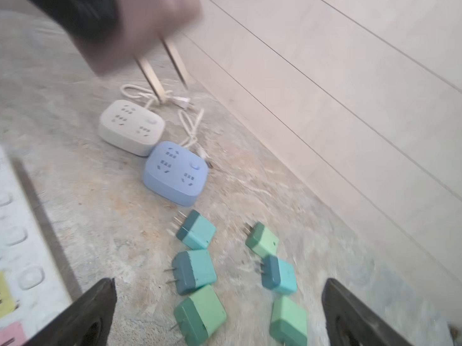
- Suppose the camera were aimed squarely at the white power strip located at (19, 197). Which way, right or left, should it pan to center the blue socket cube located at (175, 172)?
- right
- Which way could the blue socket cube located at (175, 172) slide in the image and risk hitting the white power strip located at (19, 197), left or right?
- left
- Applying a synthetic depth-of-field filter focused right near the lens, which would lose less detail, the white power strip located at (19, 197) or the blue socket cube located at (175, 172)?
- the white power strip
